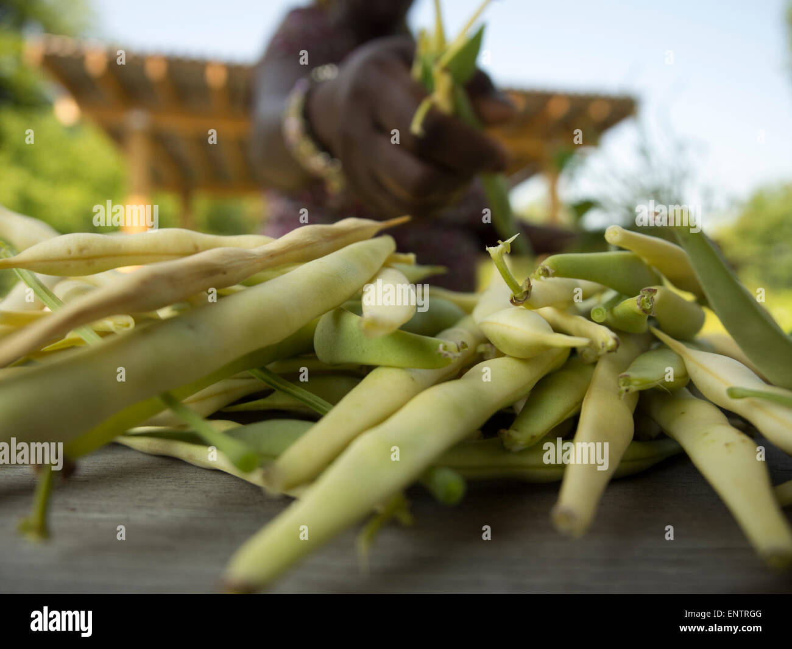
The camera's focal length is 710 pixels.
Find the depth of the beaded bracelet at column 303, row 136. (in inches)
Depth: 16 inches.
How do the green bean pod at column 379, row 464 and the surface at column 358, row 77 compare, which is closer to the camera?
The green bean pod at column 379, row 464, by the look of it.
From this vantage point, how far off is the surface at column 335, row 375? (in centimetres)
Maybe 21 centimetres.
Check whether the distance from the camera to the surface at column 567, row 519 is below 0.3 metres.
Yes
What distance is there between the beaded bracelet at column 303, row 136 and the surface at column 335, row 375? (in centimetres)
That's roughly 23 centimetres.
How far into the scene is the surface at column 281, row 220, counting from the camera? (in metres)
0.49 metres.
